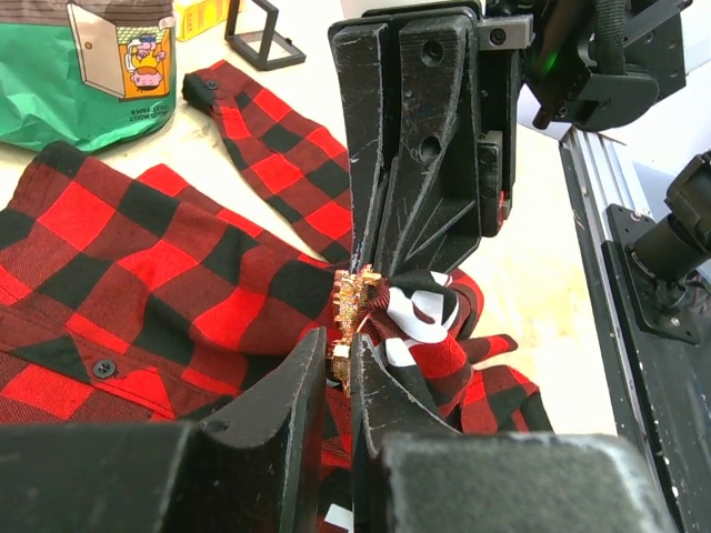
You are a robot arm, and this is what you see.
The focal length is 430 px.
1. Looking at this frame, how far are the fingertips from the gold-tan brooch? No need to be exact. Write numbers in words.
Twenty-five millimetres
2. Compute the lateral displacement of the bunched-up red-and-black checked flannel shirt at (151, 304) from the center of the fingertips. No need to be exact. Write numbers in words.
Left by one hundred thirty-one millimetres
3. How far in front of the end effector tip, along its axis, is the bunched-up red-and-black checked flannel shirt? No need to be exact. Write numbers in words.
Ninety-four millimetres
